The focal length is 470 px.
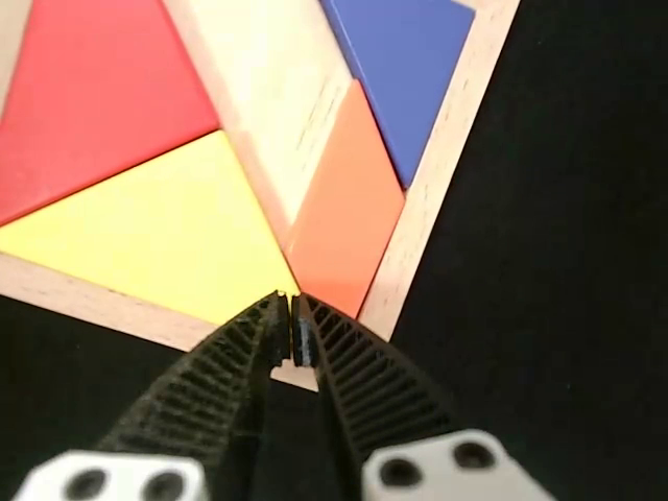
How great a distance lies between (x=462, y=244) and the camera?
0.462ft

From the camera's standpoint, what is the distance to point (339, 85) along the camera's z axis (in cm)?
13.3

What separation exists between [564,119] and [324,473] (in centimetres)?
12.9

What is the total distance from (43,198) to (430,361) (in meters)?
0.12

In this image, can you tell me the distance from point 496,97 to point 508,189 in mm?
27

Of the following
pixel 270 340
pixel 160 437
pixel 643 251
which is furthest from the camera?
pixel 643 251

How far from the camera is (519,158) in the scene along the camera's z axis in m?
0.14

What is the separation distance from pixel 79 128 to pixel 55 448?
93 mm

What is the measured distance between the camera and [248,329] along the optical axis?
11.1cm

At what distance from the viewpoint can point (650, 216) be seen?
144 millimetres

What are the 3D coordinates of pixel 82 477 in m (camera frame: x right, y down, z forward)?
(-0.037, 0.035, 0.072)

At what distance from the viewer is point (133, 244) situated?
132mm

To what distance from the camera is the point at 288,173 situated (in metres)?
0.14

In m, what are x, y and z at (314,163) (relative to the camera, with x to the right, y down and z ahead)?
(-0.004, -0.023, 0.135)

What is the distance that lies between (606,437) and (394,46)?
5.45 inches

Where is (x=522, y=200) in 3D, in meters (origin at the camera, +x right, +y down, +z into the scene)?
(0.057, -0.012, 0.140)

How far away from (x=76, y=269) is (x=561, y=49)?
150mm

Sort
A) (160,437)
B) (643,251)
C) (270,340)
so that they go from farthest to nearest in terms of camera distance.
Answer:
(643,251) → (270,340) → (160,437)

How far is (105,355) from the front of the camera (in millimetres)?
137

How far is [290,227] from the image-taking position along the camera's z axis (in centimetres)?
13.7

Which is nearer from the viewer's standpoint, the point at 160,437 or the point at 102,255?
the point at 160,437

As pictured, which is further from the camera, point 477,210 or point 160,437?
point 477,210

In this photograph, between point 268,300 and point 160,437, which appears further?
point 268,300
